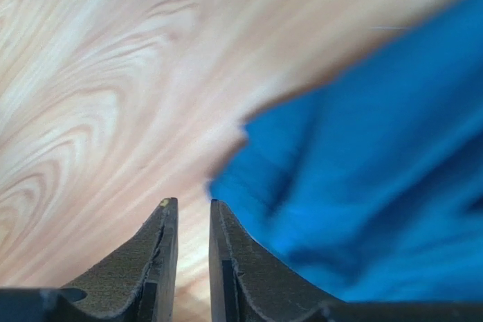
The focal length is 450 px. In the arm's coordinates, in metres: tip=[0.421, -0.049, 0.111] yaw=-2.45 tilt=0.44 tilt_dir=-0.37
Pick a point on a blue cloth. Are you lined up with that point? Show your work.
Blue cloth: at (427, 183)
Going straight down, the gripper lands at: (239, 104)
Error right in the picture ~ 0.096 m
Error up in the picture ~ -0.025 m
Picture right, in the arm's axes = (cos(yaw), sin(yaw)) = (cos(-2.45), sin(-2.45)) = (-0.770, -0.638)
Picture up, in the arm's axes = (-sin(yaw), cos(yaw)) = (0.638, -0.770)
Move = error right * picture right + error up * picture up = 0.096 * (-0.770, -0.638) + (-0.025) * (0.638, -0.770) = (-0.090, -0.042) m
Target = tip + move = (0.421, -0.049) + (-0.090, -0.042) = (0.331, -0.091) m
Distance to move = sqrt((-0.090)**2 + (-0.042)**2) = 0.099 m
Lined up (within 0.02 m)? 0.099 >= 0.02, so no
